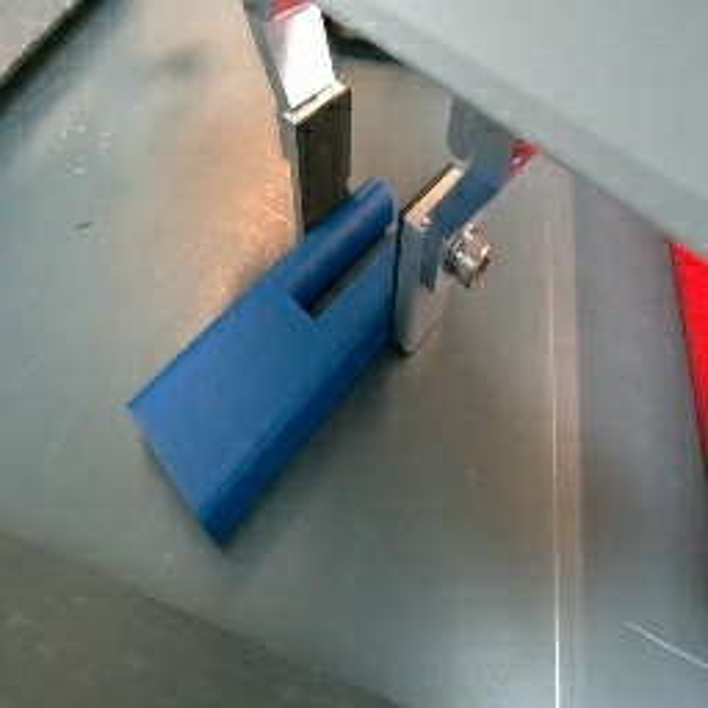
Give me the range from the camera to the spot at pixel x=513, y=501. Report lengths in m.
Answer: I'd say 0.116 metres.
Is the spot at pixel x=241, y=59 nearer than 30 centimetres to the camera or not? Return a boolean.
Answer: true
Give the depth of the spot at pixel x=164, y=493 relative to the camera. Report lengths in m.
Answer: Estimated at 0.119 metres.
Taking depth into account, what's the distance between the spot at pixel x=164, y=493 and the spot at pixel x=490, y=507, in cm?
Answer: approx 8.9 centimetres
